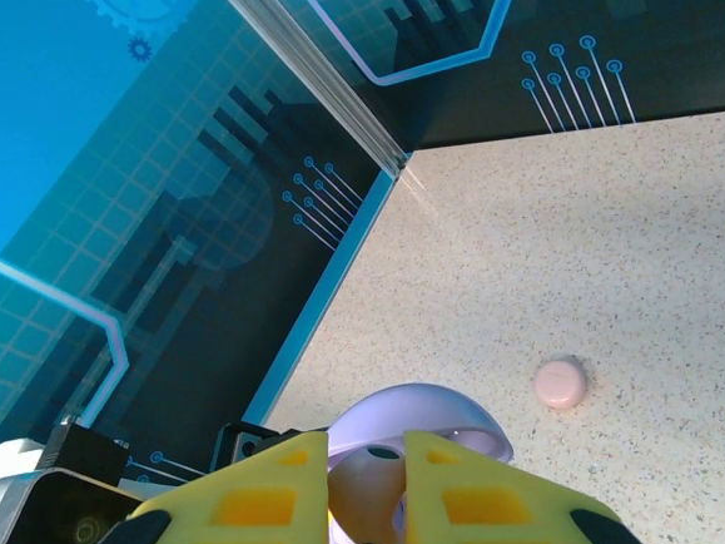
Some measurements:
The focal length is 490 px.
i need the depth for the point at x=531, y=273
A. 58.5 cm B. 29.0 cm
A.
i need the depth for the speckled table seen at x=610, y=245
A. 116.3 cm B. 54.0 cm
B.
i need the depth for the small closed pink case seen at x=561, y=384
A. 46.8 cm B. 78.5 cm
A.
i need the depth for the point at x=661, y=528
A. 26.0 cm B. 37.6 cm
B.
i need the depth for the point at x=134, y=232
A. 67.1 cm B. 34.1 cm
A.
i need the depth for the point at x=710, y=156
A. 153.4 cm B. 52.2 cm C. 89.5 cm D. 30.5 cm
B.
